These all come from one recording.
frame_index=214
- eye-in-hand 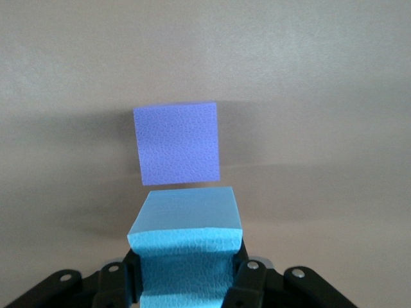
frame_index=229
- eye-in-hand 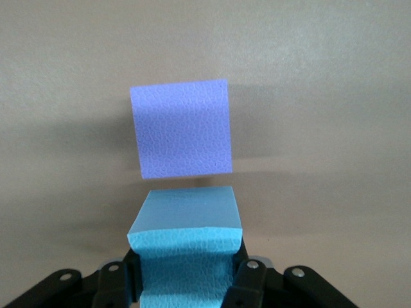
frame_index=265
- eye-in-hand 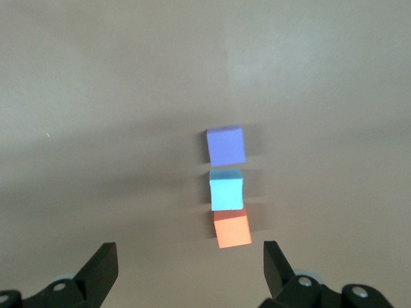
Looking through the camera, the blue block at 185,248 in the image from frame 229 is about 5.0 in away.
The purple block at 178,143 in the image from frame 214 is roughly 2.3 in across.
